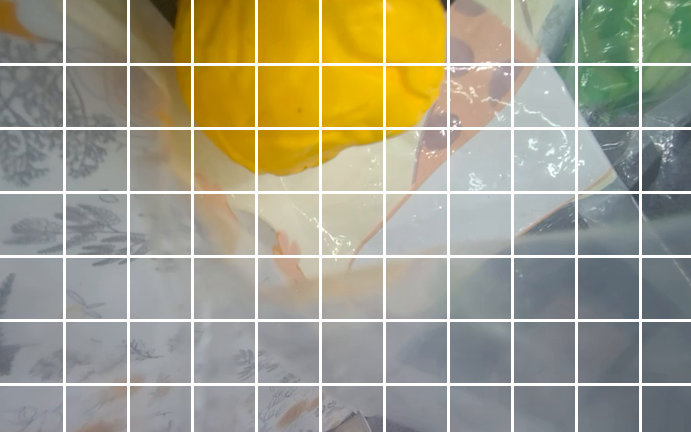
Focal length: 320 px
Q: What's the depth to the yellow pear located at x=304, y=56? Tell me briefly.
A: Looks like 62 millimeters.
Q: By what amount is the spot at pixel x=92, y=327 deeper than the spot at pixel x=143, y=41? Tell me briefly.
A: Estimated 42 millimeters.
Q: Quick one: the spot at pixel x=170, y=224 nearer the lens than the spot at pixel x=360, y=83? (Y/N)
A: N
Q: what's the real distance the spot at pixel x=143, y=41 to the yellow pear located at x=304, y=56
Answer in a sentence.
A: I'd say 67 millimeters.
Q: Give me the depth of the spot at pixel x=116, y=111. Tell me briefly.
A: 98 millimeters from the camera.
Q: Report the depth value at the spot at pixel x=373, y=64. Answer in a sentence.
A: I'd say 65 millimeters.
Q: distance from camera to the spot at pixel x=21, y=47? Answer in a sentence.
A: The depth is 76 millimeters.
